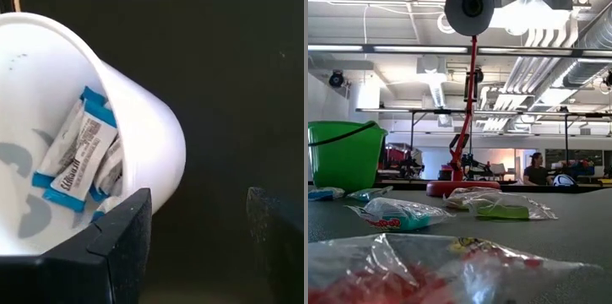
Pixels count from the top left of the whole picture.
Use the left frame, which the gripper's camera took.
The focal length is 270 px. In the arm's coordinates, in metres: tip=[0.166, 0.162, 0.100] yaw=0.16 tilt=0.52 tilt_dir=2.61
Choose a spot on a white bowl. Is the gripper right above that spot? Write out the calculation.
White bowl: at (2, 127)
Where the gripper would land: (250, 171)
Gap right in the image ≈ -0.149 m
Gap up in the image ≈ 0.033 m
Image right, in the arm's axes = (cos(yaw), sin(yaw)) = (cos(0.16), sin(0.16)) = (0.987, 0.159)
Image up, in the arm's axes = (-sin(yaw), cos(yaw)) = (-0.159, 0.987)
Move = gap right * image right + gap up * image up = -0.149 * (0.987, 0.159) + 0.033 * (-0.159, 0.987) = (-0.152, 0.009) m
Target = tip + move = (0.166, 0.162) + (-0.152, 0.009) = (0.014, 0.171) m
Length of the move = sqrt((-0.152)^2 + 0.009^2) = 0.152 m
Lined up (within 0.02 m)? 0.152 >= 0.02, so no
